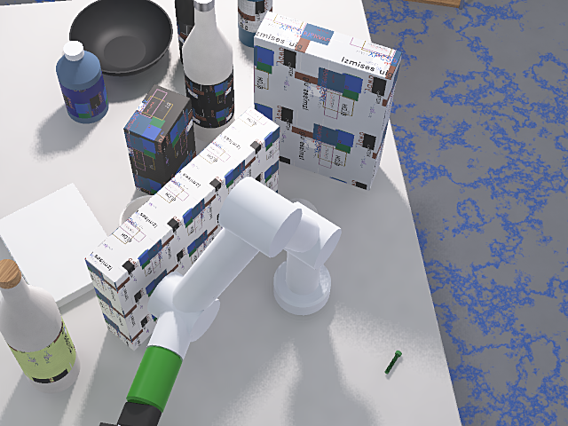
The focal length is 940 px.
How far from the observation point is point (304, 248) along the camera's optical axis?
1205 mm

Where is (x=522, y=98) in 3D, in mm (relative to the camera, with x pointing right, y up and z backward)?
(657, 314, -2588)

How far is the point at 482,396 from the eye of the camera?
7.032ft

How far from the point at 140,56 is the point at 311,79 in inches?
16.86

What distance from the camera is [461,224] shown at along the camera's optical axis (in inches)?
93.53

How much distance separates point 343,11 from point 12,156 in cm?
63.8

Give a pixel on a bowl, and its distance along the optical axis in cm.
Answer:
[123, 35], 165.5 cm

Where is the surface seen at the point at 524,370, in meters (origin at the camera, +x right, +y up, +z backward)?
(0.559, -0.365, -2.178)

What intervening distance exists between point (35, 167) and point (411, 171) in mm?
1195

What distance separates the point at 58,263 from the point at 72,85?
0.284 metres

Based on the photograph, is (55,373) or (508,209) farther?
(508,209)

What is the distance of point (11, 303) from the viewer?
3.675 ft

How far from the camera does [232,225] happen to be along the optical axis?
1.041 m

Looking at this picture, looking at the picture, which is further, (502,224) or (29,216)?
(502,224)

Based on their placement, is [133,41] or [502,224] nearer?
[133,41]

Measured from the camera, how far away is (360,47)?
50.85 inches

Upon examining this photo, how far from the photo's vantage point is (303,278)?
1322mm

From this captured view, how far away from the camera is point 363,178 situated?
58.35 inches
